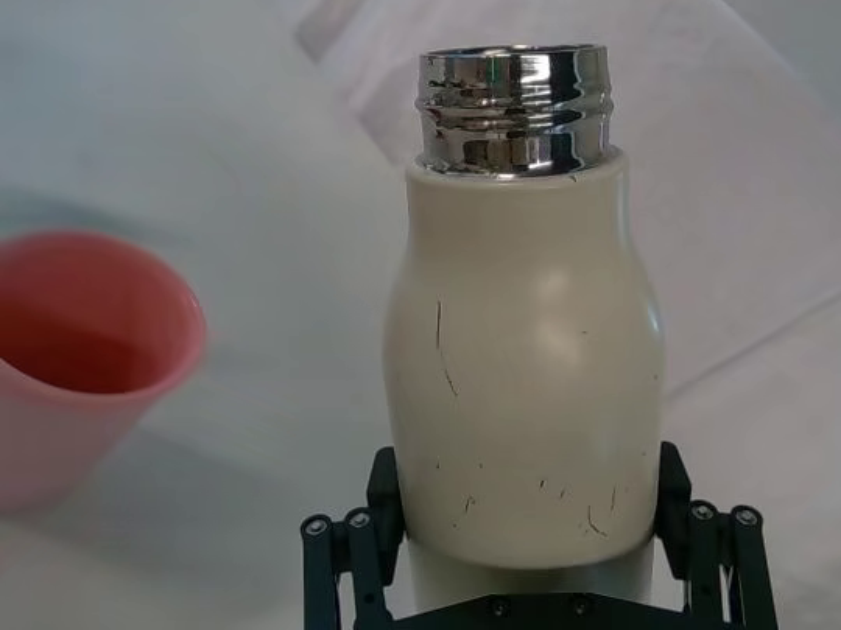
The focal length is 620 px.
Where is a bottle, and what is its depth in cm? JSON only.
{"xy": [524, 353], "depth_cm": 11.9}
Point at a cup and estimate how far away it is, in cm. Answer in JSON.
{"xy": [102, 325], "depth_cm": 22.6}
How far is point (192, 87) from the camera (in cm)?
46.0
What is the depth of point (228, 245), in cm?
37.2
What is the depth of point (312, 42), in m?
0.71
